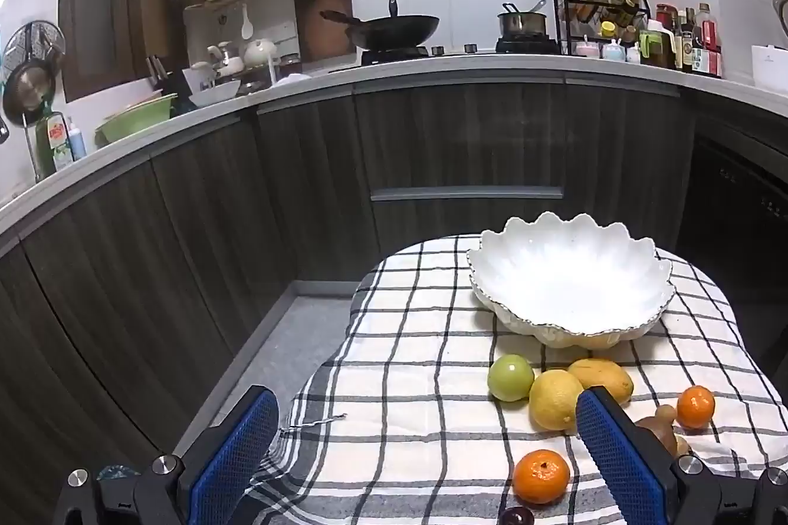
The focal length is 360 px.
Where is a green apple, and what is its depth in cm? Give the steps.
Position in the image: (509, 377)
Opposite edges: (510, 354), (510, 402)
Apparent span = 402 - 354 = 48 px
True span: about 4.8 cm
Depth = focal length * true span / apparent span = 360 * 4.8 / 48 = 36.0 cm
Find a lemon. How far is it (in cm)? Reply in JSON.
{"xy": [554, 399], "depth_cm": 30.1}
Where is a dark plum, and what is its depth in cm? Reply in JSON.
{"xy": [517, 522], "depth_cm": 22.9}
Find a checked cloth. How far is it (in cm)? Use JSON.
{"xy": [408, 357], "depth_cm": 43.1}
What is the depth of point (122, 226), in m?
0.584
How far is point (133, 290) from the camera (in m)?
0.626
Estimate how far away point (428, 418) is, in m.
0.353
